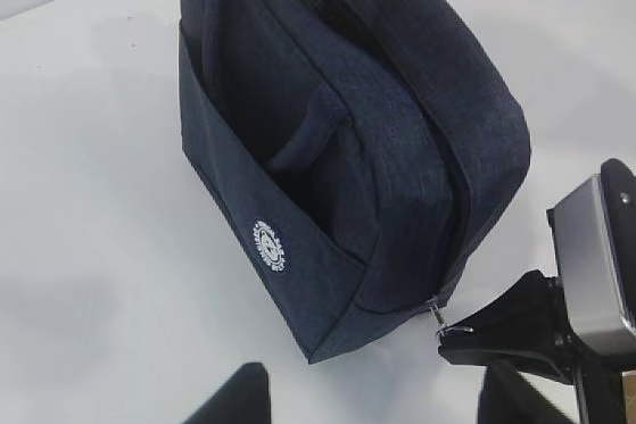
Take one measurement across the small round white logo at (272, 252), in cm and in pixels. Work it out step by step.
Actual size ≈ 3.2 cm
Edge pixels: (257, 221), (281, 270)
Apparent size = √((281 − 257)² + (270 − 221)²) = 55 px
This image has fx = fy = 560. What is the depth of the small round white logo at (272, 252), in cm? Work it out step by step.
Depth = focal length × actual size / apparent size = 560 × 3.2 / 55 = 32.6 cm
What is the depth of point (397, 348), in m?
0.404
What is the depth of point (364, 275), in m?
0.260
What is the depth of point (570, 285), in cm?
22.4
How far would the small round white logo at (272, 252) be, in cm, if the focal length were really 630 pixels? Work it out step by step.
Depth = focal length × actual size / apparent size = 630 × 3.2 / 55 = 36.7 cm
